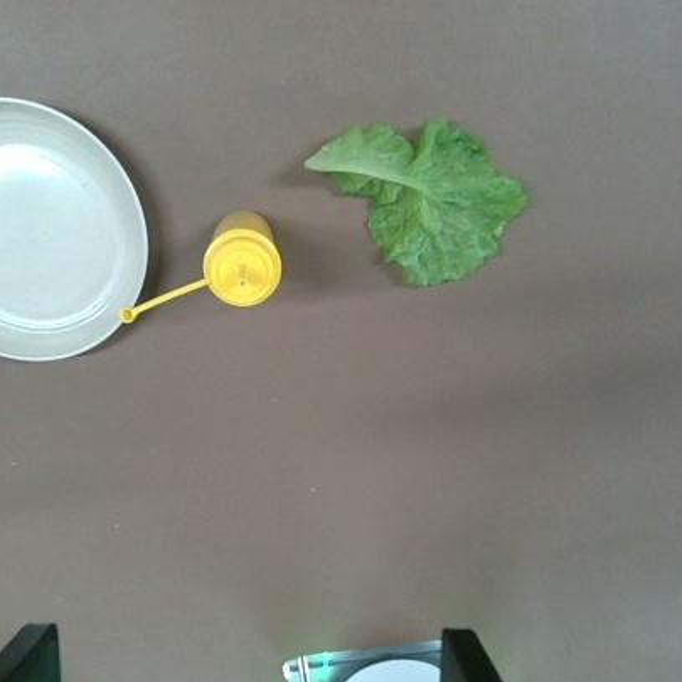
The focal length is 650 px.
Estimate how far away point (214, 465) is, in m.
0.605
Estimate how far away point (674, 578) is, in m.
0.663
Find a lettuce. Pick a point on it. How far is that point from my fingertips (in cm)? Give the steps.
Where the fingertips would meet: pixel (256, 644), depth ≈ 16.4 cm
Lettuce: pixel (442, 206), depth ≈ 50.3 cm
Forward = object depth - fingertip depth = 50.3 - 16.4 = 33.9 cm
Right of the fingertips ≈ 12.1 cm
Down from the fingertips ≈ -21.5 cm
Straight-line distance = sqrt(forward^2 + right^2 + down^2) = sqrt(33.9^2 + 12.1^2 + (-21.5)^2) = 41.9 cm
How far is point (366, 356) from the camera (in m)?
0.569
